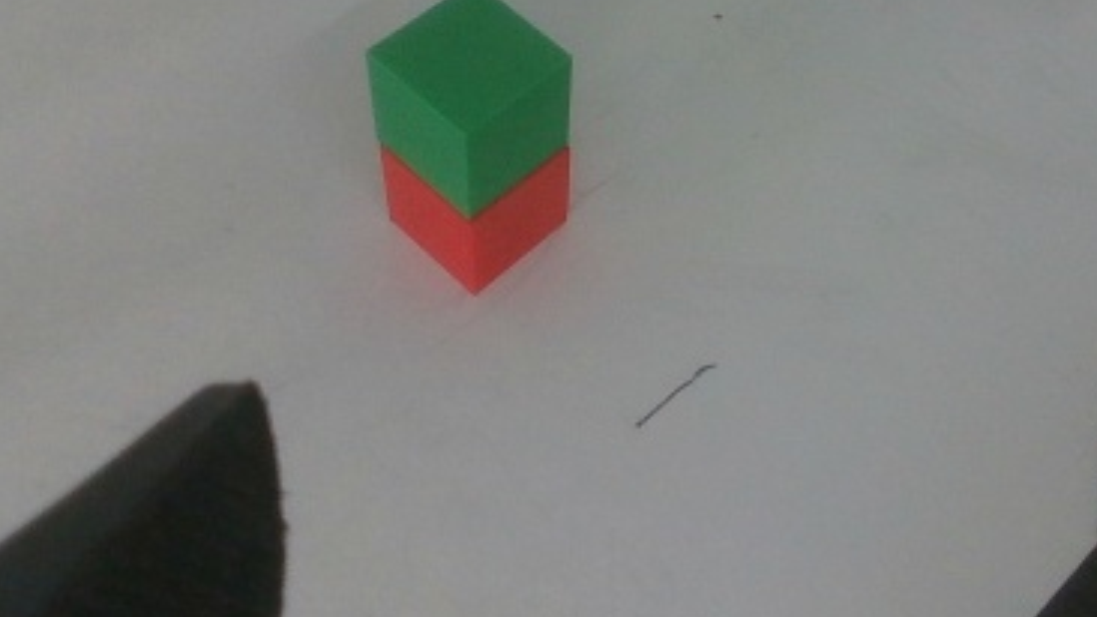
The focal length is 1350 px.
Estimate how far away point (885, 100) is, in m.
0.59
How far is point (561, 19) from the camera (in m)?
0.62
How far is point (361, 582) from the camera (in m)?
0.46
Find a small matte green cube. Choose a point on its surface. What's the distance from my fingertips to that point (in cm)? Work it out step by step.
Where the fingertips would meet: at (716, 452), depth: about 11.9 cm
Small matte green cube: at (469, 76), depth: about 45.7 cm
Forward = object depth - fingertip depth = 45.7 - 11.9 = 33.8 cm
Right of the fingertips: about -7.3 cm
Down from the fingertips: about -4.6 cm
Total distance = sqrt(forward^2 + right^2 + down^2) = sqrt(33.8^2 + (-7.3)^2 + (-4.6)^2) = 34.9 cm
